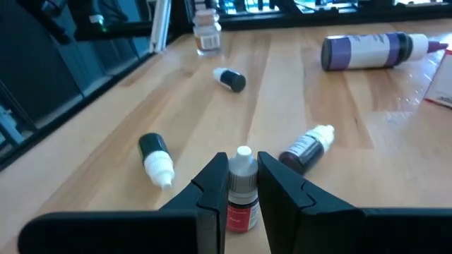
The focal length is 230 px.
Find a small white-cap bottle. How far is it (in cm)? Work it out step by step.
Pixel: (157, 161)
Edge pixels: (144, 164), (169, 157)
Span in the image = √((169 − 144)² + (164 − 157)²) = 26 px
Real span ≈ 1.6 cm
Depth = focal length × real span ÷ span in the image = 230 × 1.6 ÷ 26 = 14.2 cm
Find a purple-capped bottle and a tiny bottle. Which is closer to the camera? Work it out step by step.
Purple-capped bottle: at (361, 51), depth ≈ 23.4 cm
Tiny bottle: at (304, 154), depth ≈ 13.6 cm
Compare the depths: 13.6 < 23.4
Closer to the camera: tiny bottle
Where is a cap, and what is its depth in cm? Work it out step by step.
Pixel: (322, 132)
Edge pixels: (316, 127), (332, 142)
Span in the image = √((332 − 316)² + (142 − 127)²) = 22 px
Real span ≈ 1.4 cm
Depth = focal length × real span ÷ span in the image = 230 × 1.4 ÷ 22 = 14.6 cm
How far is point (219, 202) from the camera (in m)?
0.064
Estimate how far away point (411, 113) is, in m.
0.181
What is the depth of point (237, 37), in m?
0.417
